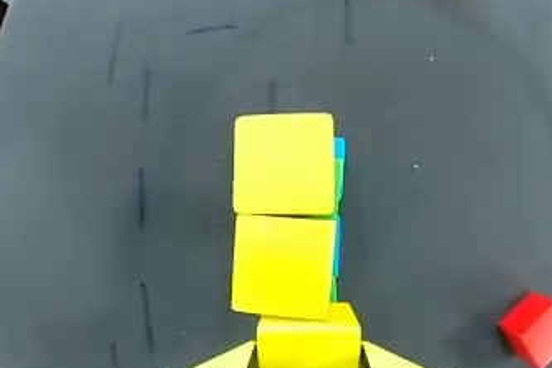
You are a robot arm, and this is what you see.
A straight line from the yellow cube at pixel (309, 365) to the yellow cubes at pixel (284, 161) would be 0.06 metres long.
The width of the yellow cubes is 0.03 metres.
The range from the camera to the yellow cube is 0.10 metres.
